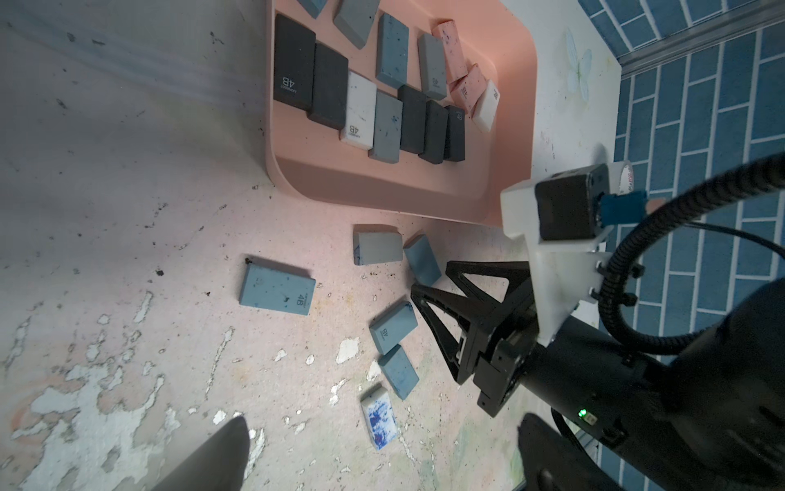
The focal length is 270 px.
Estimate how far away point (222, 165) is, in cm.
16.4
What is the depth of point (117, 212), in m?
0.139
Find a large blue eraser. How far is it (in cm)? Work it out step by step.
Location: (278, 291)
Endpoints: (243, 283), (311, 300)
Span in pixels = √((311 − 243)² + (300 − 283)²) = 70 px
Physical span ≈ 4.4 cm
Distance = focal length × physical span ÷ span in pixels = 270 × 4.4 ÷ 70 = 17.0 cm
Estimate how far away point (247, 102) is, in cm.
16.9
